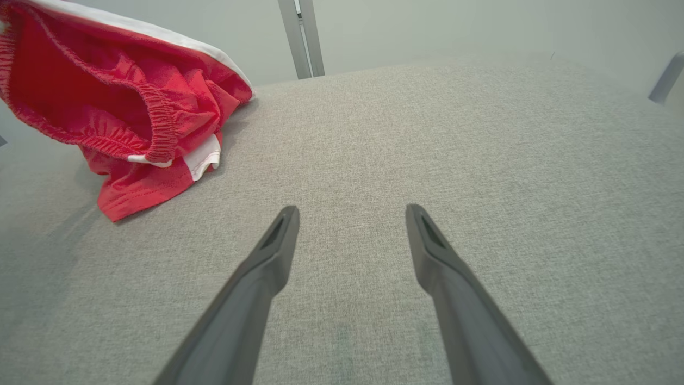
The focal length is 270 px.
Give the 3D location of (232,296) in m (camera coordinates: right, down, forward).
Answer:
(-0.028, 0.026, 0.067)

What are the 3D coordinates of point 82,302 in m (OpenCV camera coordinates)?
(-0.193, 0.082, 0.191)

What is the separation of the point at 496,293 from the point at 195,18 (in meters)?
0.796

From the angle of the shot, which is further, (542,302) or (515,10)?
(515,10)

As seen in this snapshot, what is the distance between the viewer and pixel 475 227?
192 millimetres

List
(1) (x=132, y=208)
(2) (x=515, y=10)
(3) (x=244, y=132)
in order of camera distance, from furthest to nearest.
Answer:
(2) (x=515, y=10) → (3) (x=244, y=132) → (1) (x=132, y=208)

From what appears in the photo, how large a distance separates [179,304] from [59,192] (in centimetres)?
24.1

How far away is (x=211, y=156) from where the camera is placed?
261mm

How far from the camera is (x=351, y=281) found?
6.99 inches

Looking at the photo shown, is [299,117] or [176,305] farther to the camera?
[299,117]

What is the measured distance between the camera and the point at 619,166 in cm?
21.3

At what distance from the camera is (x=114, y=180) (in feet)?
0.786

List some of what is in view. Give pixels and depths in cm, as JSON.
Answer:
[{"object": "garment", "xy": [131, 111], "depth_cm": 24.2}]

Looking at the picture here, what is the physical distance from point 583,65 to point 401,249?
40.7cm

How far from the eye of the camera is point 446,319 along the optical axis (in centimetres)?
6.9

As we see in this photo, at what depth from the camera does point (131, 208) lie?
23.3 cm

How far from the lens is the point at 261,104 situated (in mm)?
367

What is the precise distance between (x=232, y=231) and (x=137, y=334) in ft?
0.294
